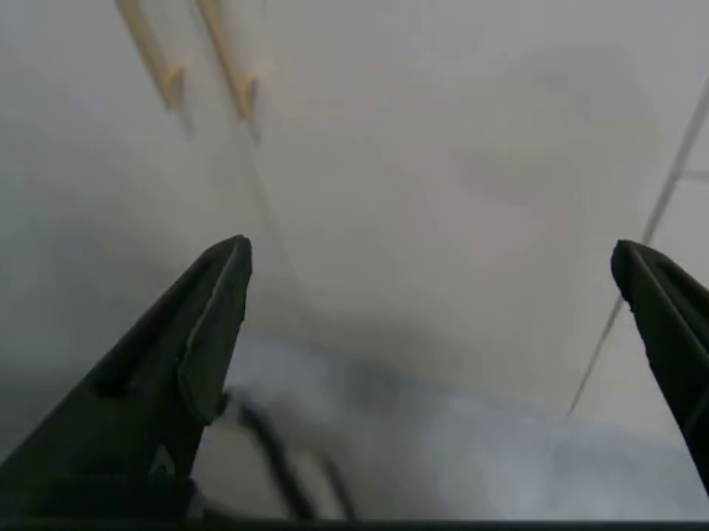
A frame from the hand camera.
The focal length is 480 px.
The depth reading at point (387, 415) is 31.7 inches.
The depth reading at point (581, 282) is 20.3 inches.
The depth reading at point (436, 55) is 15.0 inches.
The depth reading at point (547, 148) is 16.0 inches.
